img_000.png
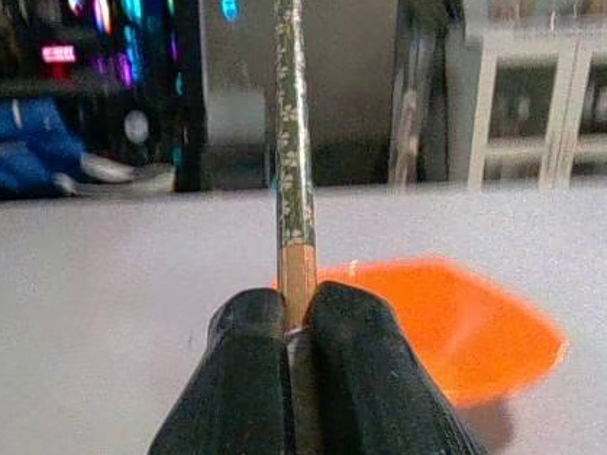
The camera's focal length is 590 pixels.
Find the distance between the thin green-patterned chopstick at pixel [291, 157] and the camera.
118 mm
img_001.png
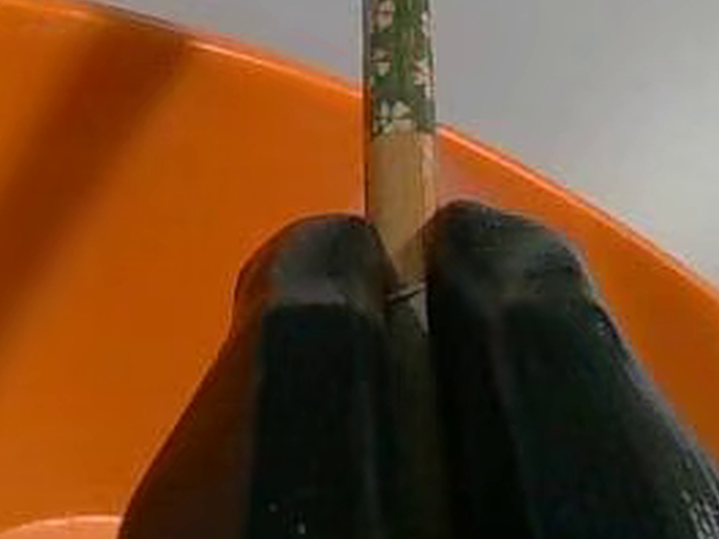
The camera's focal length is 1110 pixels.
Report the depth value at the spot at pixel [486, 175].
151 mm
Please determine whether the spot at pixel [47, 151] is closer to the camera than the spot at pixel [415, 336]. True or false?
false
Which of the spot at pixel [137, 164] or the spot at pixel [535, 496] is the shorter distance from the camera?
the spot at pixel [535, 496]
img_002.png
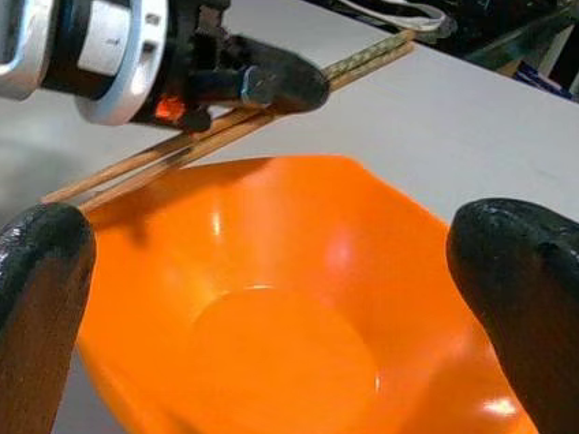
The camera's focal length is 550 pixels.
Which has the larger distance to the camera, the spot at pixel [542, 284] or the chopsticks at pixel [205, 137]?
the chopsticks at pixel [205, 137]
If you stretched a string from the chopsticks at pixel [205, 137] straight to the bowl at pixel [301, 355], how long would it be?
111 mm
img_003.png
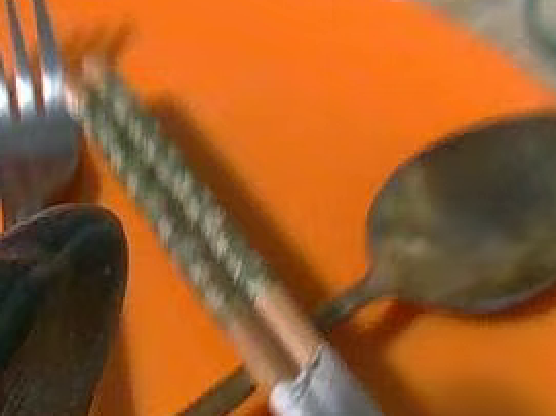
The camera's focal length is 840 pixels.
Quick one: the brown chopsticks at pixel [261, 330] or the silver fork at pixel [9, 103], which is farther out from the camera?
the silver fork
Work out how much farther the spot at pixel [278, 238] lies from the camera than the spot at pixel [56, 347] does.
105 mm
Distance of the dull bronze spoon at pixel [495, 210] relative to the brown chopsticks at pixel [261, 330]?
62 mm
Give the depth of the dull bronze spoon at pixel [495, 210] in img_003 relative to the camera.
183 mm
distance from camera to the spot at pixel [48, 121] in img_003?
194 mm
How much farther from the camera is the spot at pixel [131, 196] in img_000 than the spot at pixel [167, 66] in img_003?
680 mm
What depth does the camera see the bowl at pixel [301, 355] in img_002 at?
257 mm
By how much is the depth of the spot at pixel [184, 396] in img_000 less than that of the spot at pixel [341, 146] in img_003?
132 mm
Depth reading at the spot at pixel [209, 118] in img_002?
239 mm
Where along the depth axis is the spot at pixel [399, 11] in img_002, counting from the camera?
783 mm
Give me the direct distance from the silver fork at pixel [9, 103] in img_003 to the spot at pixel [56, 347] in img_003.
129 mm
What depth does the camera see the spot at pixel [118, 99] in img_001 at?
133 mm
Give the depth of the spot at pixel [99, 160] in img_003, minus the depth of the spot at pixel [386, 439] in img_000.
133 mm
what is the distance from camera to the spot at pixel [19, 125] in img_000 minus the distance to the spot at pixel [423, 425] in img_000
802 mm
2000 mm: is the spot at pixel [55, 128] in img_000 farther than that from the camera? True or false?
false
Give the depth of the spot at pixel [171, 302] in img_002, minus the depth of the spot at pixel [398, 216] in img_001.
157 mm
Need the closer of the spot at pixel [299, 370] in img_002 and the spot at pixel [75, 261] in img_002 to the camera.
the spot at pixel [75, 261] in img_002
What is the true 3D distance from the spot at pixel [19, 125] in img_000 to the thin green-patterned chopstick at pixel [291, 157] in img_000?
876 mm
